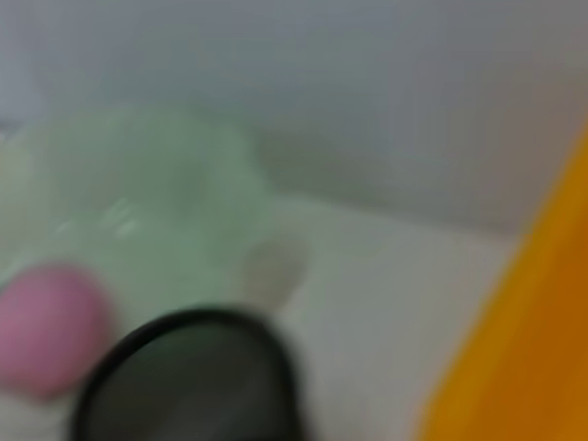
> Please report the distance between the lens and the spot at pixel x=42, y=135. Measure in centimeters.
around 49.6 centimeters
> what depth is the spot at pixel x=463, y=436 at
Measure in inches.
around 10.2 inches
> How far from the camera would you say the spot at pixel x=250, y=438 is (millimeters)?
around 357 millimeters
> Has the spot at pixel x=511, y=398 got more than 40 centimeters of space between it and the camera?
no
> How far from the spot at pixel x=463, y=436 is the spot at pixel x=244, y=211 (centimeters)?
around 21.6 centimeters
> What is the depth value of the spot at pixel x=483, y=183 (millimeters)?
around 419 millimeters
